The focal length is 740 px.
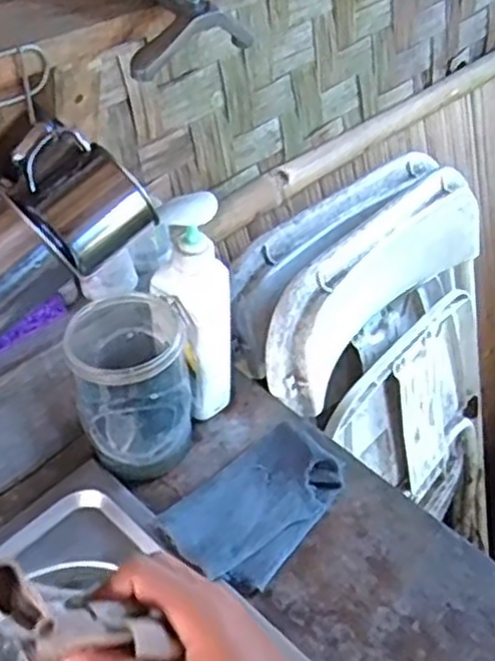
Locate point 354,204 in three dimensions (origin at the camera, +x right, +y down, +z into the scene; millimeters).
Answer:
(137, -162, 931)

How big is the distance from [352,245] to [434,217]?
0.624 ft

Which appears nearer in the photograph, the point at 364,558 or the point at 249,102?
the point at 364,558

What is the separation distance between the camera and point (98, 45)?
46.7cm

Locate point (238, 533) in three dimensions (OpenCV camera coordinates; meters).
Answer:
(-0.005, 0.172, 0.659)

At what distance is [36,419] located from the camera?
2.337 feet

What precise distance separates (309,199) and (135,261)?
0.995 feet

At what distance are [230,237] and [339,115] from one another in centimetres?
23.8

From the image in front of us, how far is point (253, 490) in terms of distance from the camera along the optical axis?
2.256 ft

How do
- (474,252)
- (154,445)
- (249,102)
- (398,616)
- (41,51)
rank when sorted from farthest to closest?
(474,252) > (249,102) > (154,445) > (398,616) > (41,51)

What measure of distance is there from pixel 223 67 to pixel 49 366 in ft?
1.196

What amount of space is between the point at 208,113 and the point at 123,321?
25.5 cm

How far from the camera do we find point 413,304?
3.531ft

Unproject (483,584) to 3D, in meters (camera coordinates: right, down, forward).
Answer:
(0.200, 0.213, 0.627)

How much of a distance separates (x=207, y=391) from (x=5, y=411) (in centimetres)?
18.0

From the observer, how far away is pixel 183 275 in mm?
659

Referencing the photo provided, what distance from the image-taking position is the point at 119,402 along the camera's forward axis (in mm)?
660

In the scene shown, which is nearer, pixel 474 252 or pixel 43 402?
pixel 43 402

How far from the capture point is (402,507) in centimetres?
68.2

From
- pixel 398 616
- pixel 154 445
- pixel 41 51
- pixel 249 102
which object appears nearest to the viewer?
pixel 41 51

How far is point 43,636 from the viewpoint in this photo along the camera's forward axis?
37.7cm

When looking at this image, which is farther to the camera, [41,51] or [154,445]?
[154,445]

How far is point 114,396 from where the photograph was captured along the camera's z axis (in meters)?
0.656
